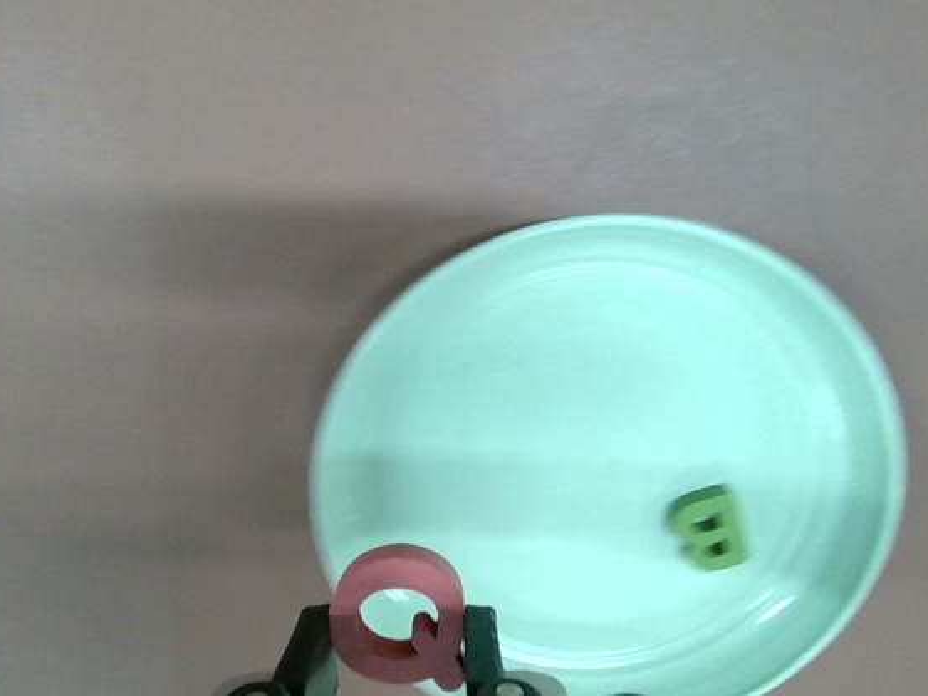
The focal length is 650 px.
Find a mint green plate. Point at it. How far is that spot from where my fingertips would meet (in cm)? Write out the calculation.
Where the fingertips would meet: at (397, 641), depth ≈ 16.4 cm
Mint green plate: at (591, 369), depth ≈ 23.2 cm
Ahead = object depth - fingertip depth = 23.2 - 16.4 = 6.8 cm
Right of the fingertips ≈ 6.5 cm
Down from the fingertips ≈ -7.2 cm
Distance = √(ahead² + right² + down²) = √(6.8² + 6.5² + (-7.2)²) = 11.8 cm
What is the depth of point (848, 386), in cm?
21.7
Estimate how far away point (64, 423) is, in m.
0.257
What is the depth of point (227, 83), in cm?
21.4
